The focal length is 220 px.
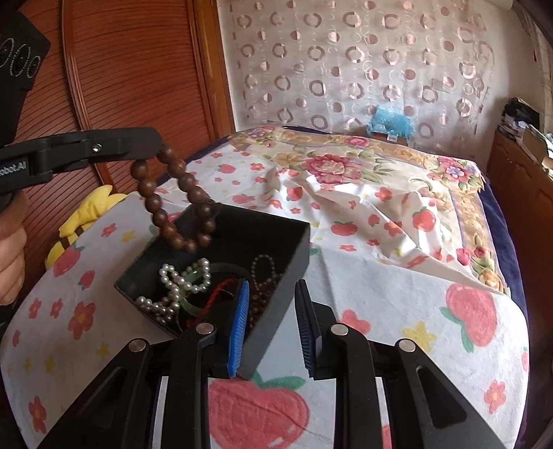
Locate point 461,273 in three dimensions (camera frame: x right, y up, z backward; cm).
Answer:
(26.4, -6.6, -23.4)

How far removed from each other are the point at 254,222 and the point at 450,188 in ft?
3.254

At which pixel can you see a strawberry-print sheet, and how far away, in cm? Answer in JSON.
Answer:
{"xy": [400, 314], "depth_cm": 16.5}

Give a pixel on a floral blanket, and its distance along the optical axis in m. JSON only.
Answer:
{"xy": [346, 165], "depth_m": 0.955}

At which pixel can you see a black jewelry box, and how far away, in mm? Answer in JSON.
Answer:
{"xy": [283, 255], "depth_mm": 210}

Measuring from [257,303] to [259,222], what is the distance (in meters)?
0.072

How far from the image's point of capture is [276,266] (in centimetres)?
21.5

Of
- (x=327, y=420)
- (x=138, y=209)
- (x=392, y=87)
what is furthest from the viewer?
(x=392, y=87)

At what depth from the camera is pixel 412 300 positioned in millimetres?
173

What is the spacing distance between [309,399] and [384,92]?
194.0 cm

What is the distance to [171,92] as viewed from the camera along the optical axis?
860 mm

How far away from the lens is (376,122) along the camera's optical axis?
5.113 ft

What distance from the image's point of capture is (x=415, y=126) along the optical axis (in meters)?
1.435

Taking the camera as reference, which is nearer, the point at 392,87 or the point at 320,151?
the point at 320,151

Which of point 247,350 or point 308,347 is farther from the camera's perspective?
point 247,350

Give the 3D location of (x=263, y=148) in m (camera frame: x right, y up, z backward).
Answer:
(-0.066, 0.393, -1.109)

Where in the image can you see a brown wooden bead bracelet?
(175, 200)

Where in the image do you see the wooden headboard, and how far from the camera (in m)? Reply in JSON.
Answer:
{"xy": [128, 76], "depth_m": 0.621}

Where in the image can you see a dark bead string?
(264,276)

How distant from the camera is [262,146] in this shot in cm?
112.1

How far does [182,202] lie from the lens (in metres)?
0.625

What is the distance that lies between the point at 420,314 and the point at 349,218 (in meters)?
0.489

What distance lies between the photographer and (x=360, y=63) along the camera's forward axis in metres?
1.328
